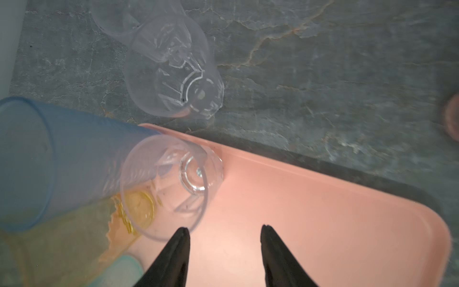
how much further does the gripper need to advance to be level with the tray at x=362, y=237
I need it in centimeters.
5.0cm more.
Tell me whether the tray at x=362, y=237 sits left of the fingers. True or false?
false
